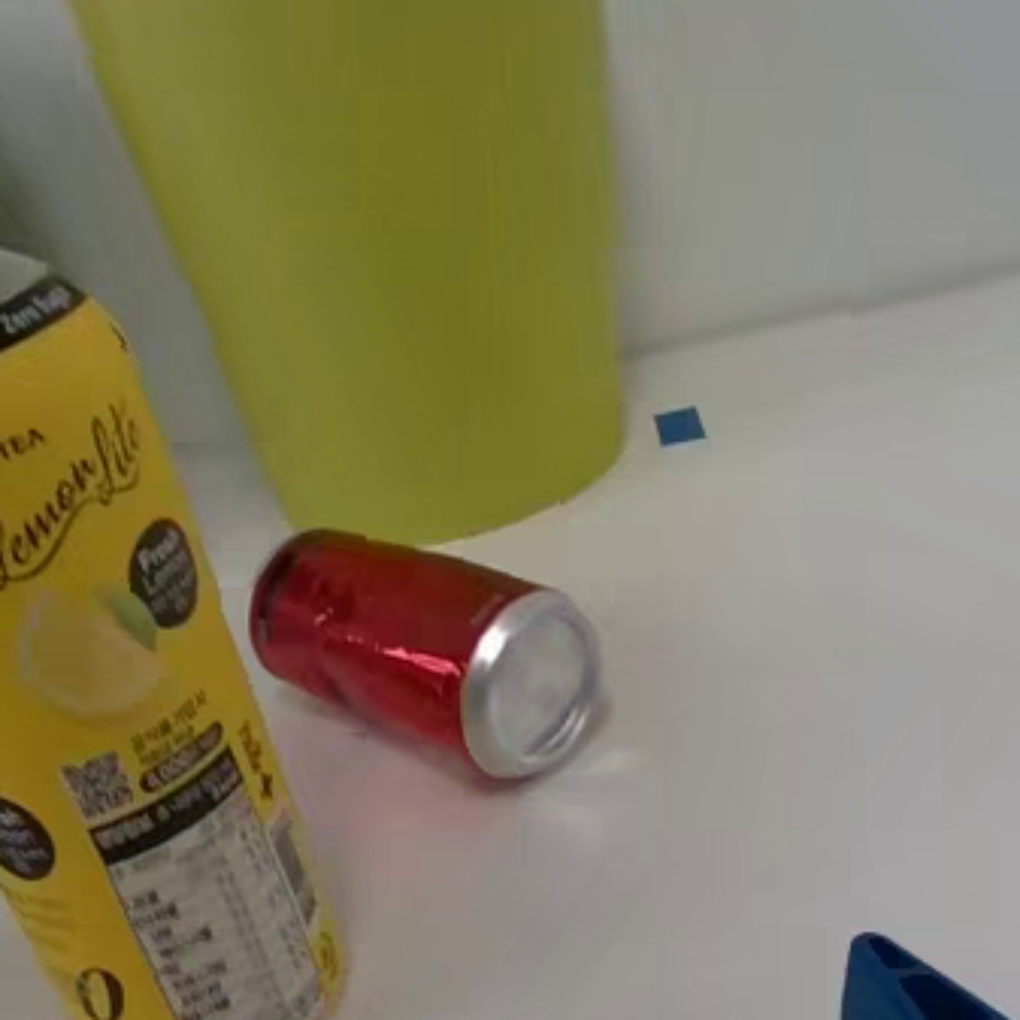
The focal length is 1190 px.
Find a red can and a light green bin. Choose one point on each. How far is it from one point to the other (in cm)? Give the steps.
Red can: pixel (491, 673), depth ≈ 30.5 cm
Light green bin: pixel (385, 155), depth ≈ 38.9 cm
Gap in the image plane ≈ 17.0 cm
Depth gap = 38.9 − 30.5 = 8.4 cm
Total distance = √(gap in the image plane² + depth gap²) = √(17.0² + 8.4²) = 19.0 cm
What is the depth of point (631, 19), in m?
0.53
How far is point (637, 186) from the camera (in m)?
0.57
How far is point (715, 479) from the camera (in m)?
0.46
